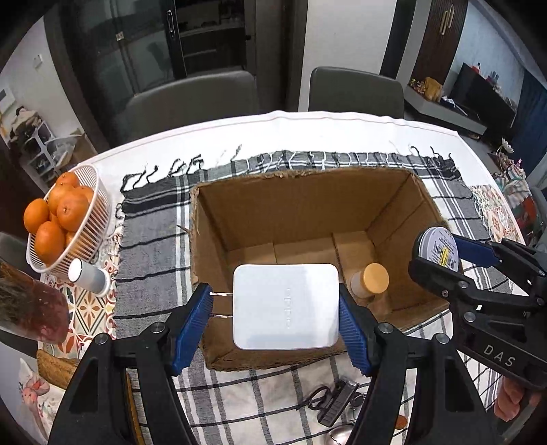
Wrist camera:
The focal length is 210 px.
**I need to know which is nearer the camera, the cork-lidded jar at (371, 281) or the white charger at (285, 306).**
the white charger

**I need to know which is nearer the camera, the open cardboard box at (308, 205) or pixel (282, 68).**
the open cardboard box at (308, 205)

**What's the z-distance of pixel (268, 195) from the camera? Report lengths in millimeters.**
The depth is 196 mm.

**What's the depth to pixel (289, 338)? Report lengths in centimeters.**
Roughly 9.2 cm from the viewpoint.

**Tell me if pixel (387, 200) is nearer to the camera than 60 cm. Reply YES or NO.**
YES

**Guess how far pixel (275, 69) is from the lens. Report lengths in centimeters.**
Pixel (275, 69) sits about 116.9 cm away.

